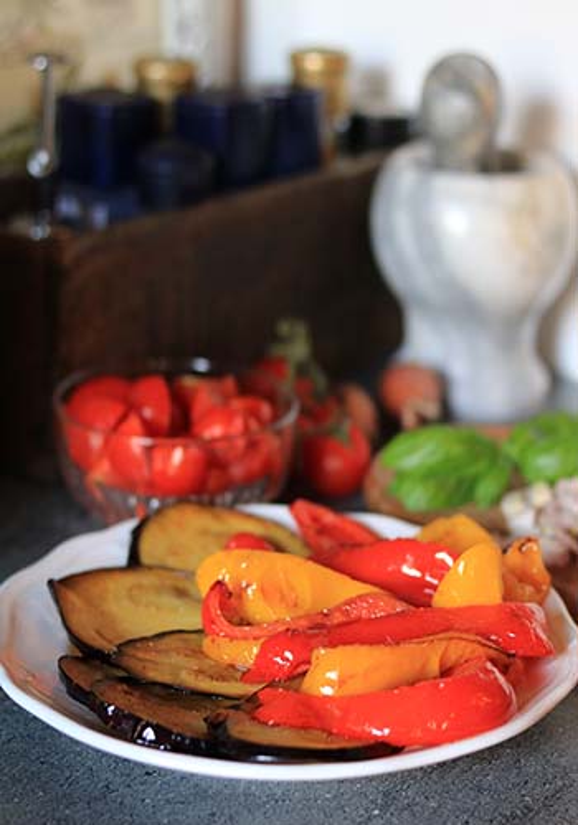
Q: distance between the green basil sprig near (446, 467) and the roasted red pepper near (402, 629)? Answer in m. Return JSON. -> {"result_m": 0.256}
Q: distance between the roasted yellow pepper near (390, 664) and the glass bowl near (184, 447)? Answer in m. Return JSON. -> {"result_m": 0.236}
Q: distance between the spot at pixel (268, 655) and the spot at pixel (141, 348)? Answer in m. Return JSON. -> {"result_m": 0.341}
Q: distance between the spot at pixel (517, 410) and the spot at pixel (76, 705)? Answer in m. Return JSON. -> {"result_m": 0.501}
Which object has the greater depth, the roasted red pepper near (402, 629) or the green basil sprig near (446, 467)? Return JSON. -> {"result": "green basil sprig"}
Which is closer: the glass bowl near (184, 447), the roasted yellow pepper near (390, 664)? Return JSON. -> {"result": "roasted yellow pepper"}
